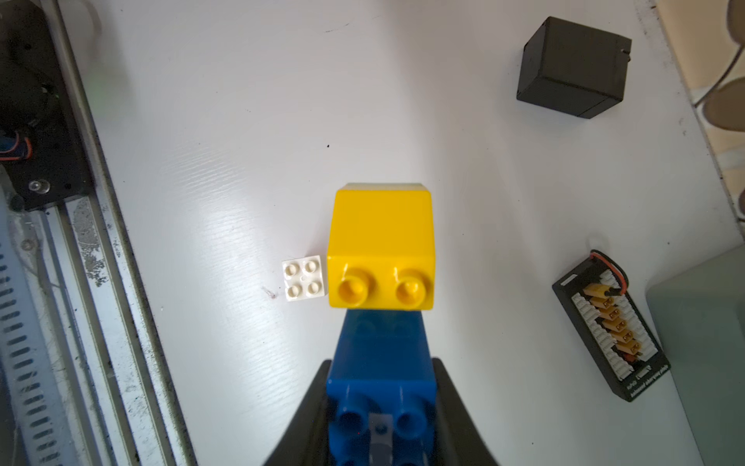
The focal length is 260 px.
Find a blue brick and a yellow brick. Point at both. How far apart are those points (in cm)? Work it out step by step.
Blue brick: pixel (381, 374), depth ≈ 7.3 cm
Yellow brick: pixel (381, 240), depth ≈ 8.5 cm
Difference in the image plane ≈ 3.4 cm
Depth difference = 8.5 − 7.3 = 1.2 cm
Distance = √(difference in the image plane² + depth difference²) = √(3.4² + 1.2²) = 3.6 cm
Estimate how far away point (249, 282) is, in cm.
27.8
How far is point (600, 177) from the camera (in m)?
0.33
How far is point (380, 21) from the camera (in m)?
0.31
